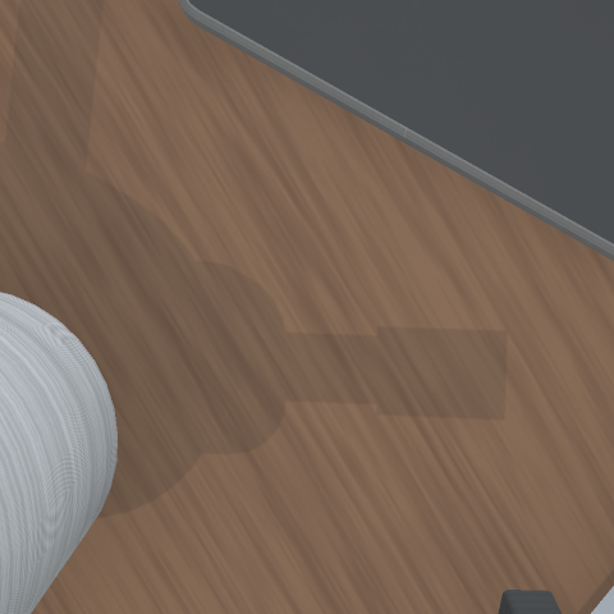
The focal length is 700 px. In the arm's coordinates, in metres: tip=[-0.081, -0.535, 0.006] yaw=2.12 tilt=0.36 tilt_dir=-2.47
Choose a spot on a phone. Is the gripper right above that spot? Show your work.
Phone: pixel (554, 106)
Where the gripper would land: (216, 476)
Offset right in the image: about 0.080 m
Offset up in the image: about 0.094 m
Image right, in the arm's axes = (cos(yaw), sin(yaw)) = (cos(2.12), sin(2.12)) = (-0.522, 0.853)
Image up, in the arm's axes = (-sin(yaw), cos(yaw)) = (-0.853, -0.522)
Move = offset right * image right + offset up * image up = 0.080 * (-0.522, 0.853) + 0.094 * (-0.853, -0.522) = (-0.122, 0.019) m
New position = tip + move = (-0.081, -0.535) + (-0.122, 0.019) = (-0.203, -0.516) m
Distance to move = sqrt((-0.122)^2 + 0.019^2) = 0.123 m
Lined up (within 0.02 m)? 0.123 >= 0.02, so no
